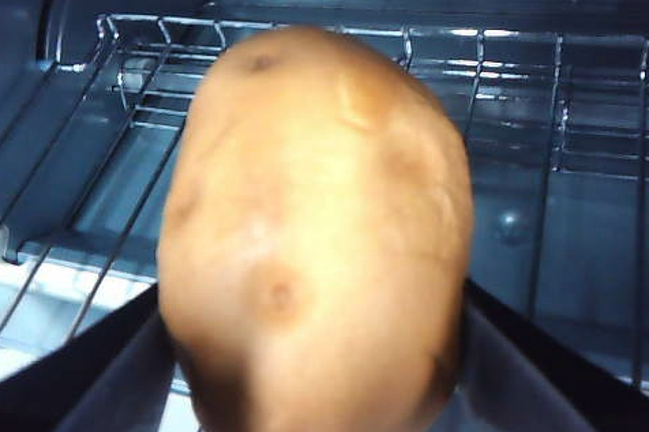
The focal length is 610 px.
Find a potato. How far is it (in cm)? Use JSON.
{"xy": [314, 251], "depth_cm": 8.8}
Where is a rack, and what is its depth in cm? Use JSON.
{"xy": [644, 111], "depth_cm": 22.1}
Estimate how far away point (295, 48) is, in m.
0.103
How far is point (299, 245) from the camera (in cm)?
8.8
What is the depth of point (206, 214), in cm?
9.3
